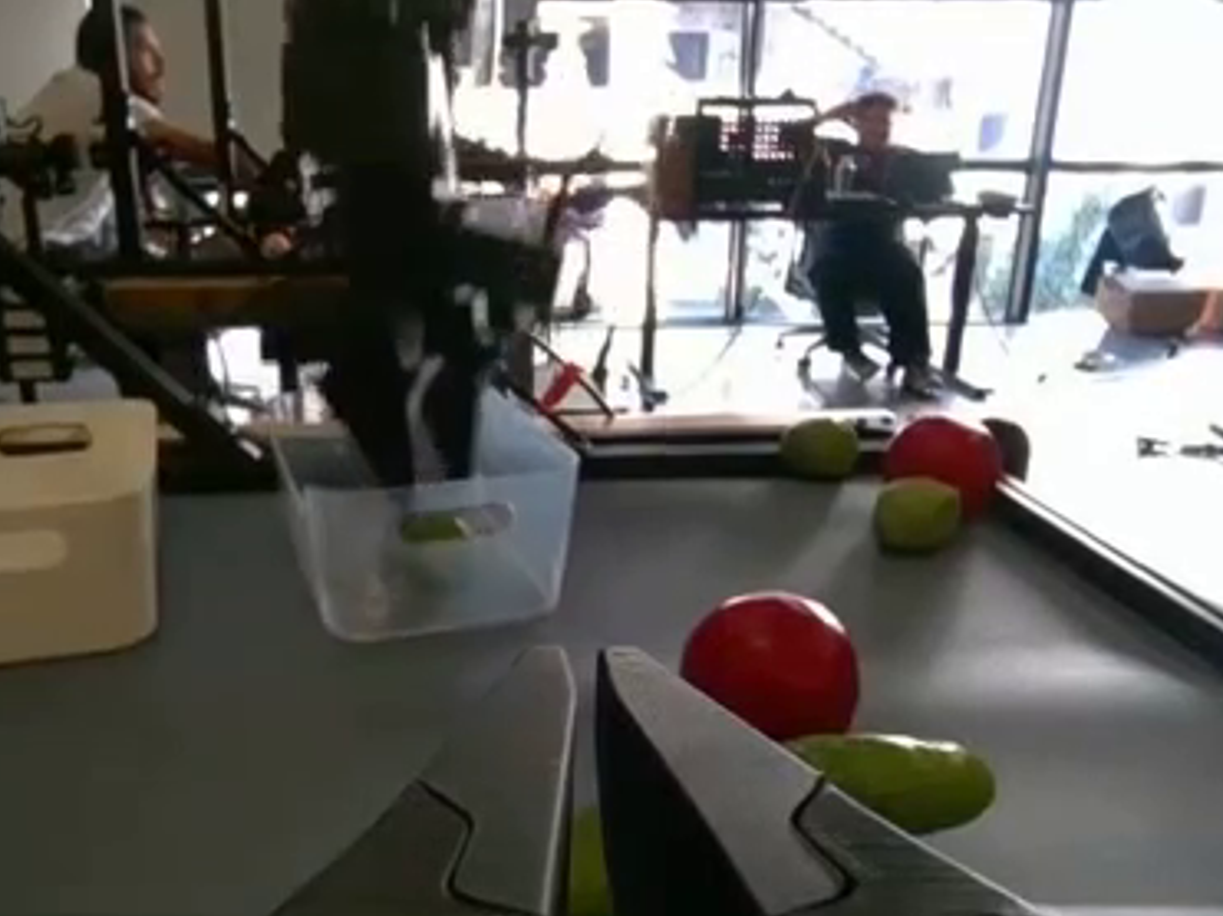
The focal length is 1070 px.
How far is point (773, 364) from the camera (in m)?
4.095
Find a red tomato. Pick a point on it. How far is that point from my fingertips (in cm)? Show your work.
Where the fingertips would meet: pixel (611, 713), depth ≈ 10.9 cm
Red tomato: pixel (766, 650), depth ≈ 41.2 cm
Ahead = object depth - fingertip depth = 41.2 - 10.9 = 30.3 cm
Right of the fingertips ≈ 8.9 cm
Down from the fingertips ≈ 2.8 cm
Distance = √(ahead² + right² + down²) = √(30.3² + 8.9² + 2.8²) = 31.7 cm
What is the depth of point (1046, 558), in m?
0.640
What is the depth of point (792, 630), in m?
0.415
